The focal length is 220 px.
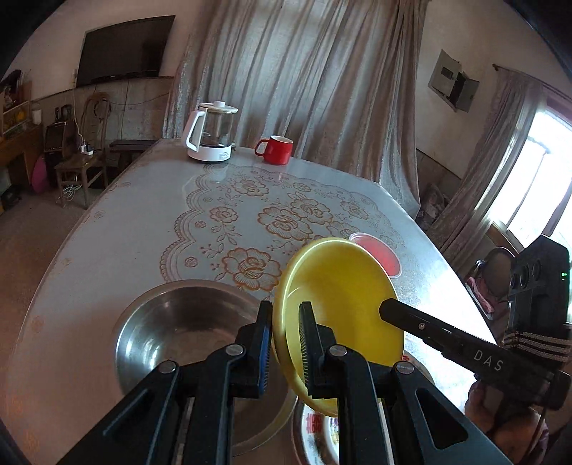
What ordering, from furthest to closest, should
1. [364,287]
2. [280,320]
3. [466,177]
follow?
[466,177], [364,287], [280,320]

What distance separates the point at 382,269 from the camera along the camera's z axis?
16.5cm

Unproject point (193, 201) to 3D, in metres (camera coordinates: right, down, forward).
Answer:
(-0.187, -0.100, 0.418)

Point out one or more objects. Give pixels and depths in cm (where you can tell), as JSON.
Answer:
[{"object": "chair", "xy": [82, 157]}, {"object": "white kettle", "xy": [211, 132], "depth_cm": 52.9}, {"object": "steel bowl", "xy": [179, 329], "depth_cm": 21.4}, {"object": "red mug", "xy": [275, 149], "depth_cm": 66.5}]

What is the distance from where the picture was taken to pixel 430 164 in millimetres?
2148

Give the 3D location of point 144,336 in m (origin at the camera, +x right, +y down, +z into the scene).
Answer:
(-0.142, 0.088, 0.178)

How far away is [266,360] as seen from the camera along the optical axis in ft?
0.256

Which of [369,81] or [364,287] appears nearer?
[364,287]

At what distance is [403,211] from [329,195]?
37.1 cm

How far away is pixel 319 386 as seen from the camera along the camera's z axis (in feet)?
0.210

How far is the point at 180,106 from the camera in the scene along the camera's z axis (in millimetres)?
1345

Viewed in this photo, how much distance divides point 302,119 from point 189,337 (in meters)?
1.855

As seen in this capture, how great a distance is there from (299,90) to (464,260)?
7.932 ft

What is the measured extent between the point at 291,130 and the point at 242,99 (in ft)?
1.658

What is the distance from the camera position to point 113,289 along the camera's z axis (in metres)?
0.222

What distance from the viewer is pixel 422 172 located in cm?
221.6

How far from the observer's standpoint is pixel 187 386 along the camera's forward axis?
6.1 cm

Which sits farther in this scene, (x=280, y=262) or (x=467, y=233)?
(x=467, y=233)
